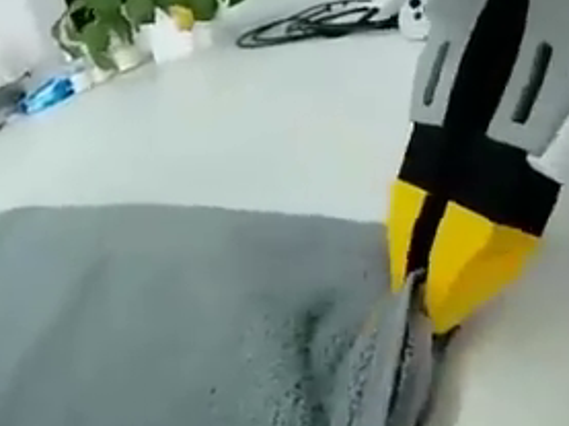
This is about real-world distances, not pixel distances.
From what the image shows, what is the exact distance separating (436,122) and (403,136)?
0.135m

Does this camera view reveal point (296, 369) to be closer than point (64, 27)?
Yes

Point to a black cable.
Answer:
(317, 21)

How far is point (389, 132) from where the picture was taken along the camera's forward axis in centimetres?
28.6

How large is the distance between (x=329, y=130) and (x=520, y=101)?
202mm

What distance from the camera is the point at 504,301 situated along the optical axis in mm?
153

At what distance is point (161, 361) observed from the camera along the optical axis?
0.152 m

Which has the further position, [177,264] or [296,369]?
[177,264]

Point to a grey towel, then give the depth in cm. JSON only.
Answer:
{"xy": [144, 367], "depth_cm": 15.1}

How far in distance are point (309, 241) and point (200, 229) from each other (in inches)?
2.20

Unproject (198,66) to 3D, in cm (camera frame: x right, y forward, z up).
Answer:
(-12.8, 58.9, 20.8)

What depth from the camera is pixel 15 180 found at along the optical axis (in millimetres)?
469

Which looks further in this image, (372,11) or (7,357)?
(372,11)

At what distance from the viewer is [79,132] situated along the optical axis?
20.31 inches

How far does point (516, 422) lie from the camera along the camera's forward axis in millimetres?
112

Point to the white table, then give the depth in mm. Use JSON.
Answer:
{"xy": [206, 120], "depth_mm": 391}

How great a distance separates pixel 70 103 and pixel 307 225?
0.695 m

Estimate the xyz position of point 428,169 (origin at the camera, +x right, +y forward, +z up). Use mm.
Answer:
(49, 146, 16)

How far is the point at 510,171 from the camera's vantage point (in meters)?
0.109

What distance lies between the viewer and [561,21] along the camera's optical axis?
9.6 cm
